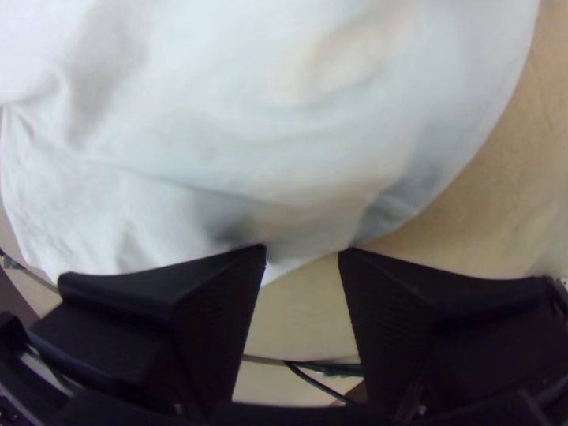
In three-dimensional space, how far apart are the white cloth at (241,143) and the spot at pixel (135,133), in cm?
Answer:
4.4 cm
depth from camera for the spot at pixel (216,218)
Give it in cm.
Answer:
10.5 cm
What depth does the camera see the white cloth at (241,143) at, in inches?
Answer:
3.5 in
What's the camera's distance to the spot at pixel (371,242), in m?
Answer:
0.110 m
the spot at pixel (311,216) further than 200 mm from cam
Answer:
nope
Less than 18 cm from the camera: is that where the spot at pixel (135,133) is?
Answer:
yep
